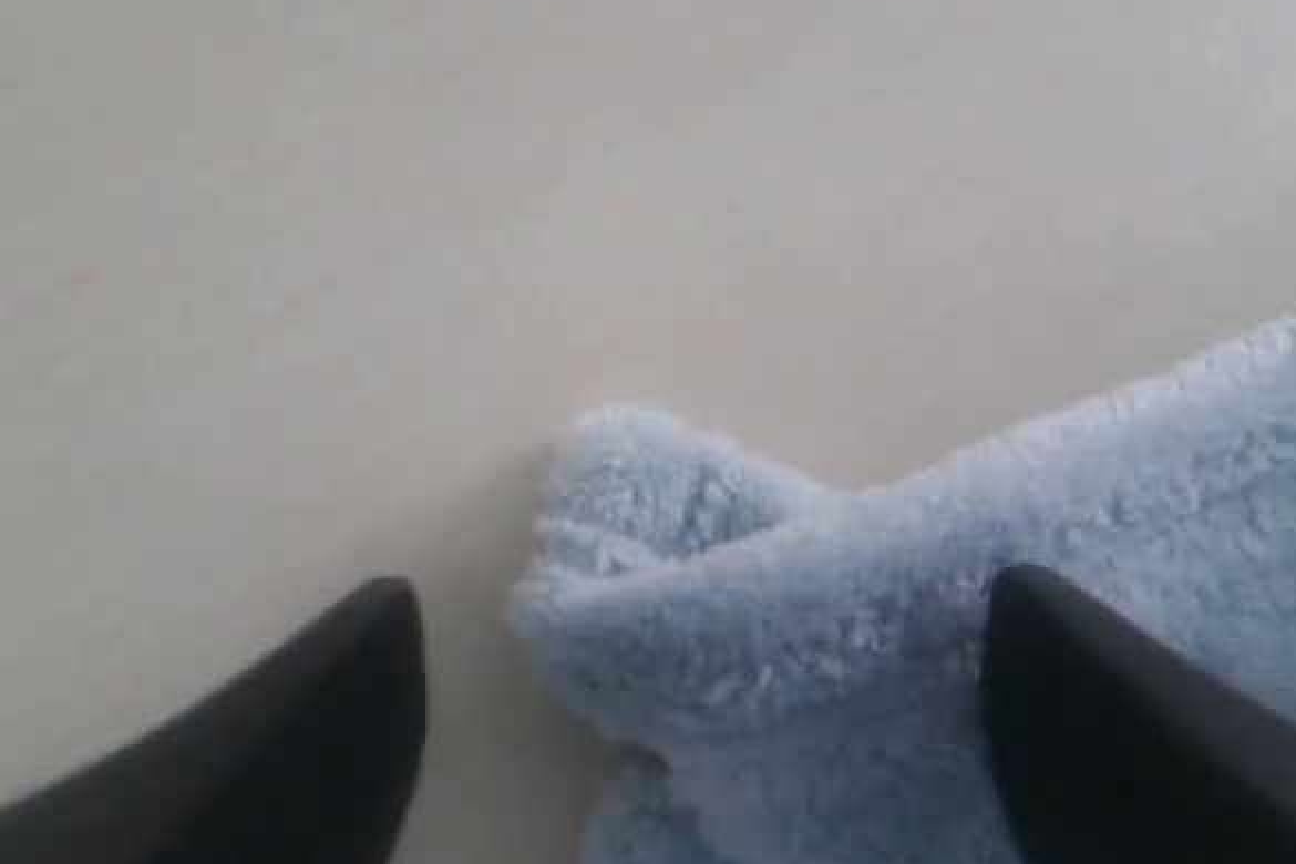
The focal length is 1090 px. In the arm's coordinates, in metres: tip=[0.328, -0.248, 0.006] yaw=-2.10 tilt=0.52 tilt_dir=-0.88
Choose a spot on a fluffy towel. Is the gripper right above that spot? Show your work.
Fluffy towel: at (765, 628)
Spot straight below the gripper: (710, 695)
Offset right in the picture ≈ 0.006 m
Offset up in the picture ≈ 0.007 m
Picture right, in the arm's axes = (cos(yaw), sin(yaw)) = (cos(-2.10), sin(-2.10)) = (-0.505, -0.863)
Picture up, in the arm's axes = (-sin(yaw), cos(yaw)) = (0.863, -0.505)
Move = offset right * picture right + offset up * picture up = 0.006 * (-0.505, -0.863) + 0.007 * (0.863, -0.505) = (0.003, -0.009) m
Target = tip + move = (0.328, -0.248) + (0.003, -0.009) = (0.331, -0.257) m
Distance to move = sqrt(0.003^2 + (-0.009)^2) = 0.009 m
Lined up (within 0.02 m)? 0.009 < 0.02, so yes
